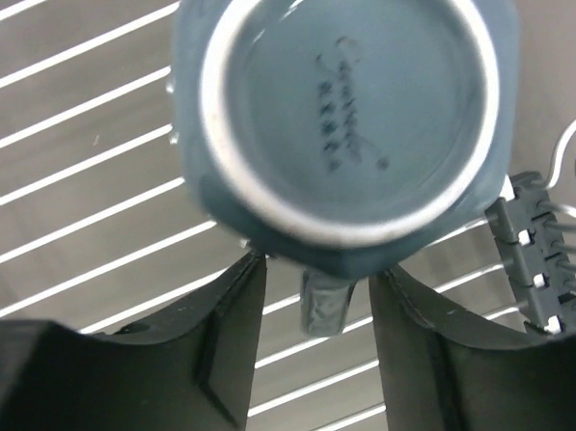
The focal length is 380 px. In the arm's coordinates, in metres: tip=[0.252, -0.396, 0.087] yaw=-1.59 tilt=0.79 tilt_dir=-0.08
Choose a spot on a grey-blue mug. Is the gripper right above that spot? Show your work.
Grey-blue mug: pixel (343, 105)
Going straight down, the gripper lands at: (310, 233)
Gap right in the picture ≈ 0.001 m
Gap up in the picture ≈ 0.043 m
Picture right, in the arm's axes = (cos(yaw), sin(yaw)) = (cos(-1.59), sin(-1.59)) = (-0.019, -1.000)
Picture up, in the arm's axes = (-sin(yaw), cos(yaw)) = (1.000, -0.019)
Move = gap right * picture right + gap up * picture up = 0.001 * (-0.019, -1.000) + 0.043 * (1.000, -0.019) = (0.043, -0.002) m
Target = tip + move = (0.252, -0.396) + (0.043, -0.002) = (0.295, -0.398) m
Length of the move = sqrt(0.043^2 + (-0.002)^2) = 0.043 m
Lined up (within 0.02 m)? 0.043 >= 0.02, so no
